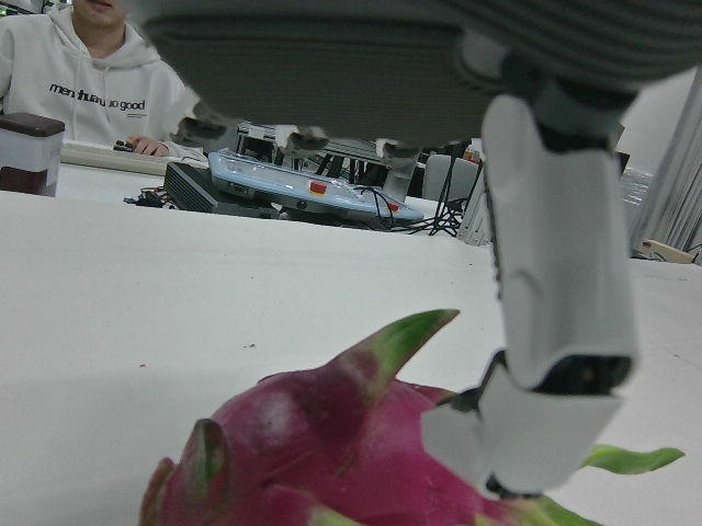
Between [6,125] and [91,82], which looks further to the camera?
[91,82]

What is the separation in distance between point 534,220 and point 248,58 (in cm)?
5.5

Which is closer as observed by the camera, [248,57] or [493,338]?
[248,57]

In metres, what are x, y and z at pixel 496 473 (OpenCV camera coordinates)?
(0.025, 0.038, 0.090)

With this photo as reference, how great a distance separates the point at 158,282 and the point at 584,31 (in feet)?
1.399

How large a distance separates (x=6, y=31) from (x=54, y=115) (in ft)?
0.728

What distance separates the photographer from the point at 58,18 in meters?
1.321

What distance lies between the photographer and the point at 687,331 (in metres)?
0.827

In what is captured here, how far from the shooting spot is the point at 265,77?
0.092m

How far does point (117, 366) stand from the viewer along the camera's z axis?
12.56 inches

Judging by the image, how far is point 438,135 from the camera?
0.354 feet

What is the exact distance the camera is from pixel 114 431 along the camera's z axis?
26.8 centimetres

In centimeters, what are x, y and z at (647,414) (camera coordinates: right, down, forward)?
(28.3, 14.8, 48.6)

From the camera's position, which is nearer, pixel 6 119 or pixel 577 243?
pixel 577 243

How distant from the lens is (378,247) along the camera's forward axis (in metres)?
0.751

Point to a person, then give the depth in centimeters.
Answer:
[82,82], 132.5 centimeters

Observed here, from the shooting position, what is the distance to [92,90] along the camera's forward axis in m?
1.339

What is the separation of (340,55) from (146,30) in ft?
0.110
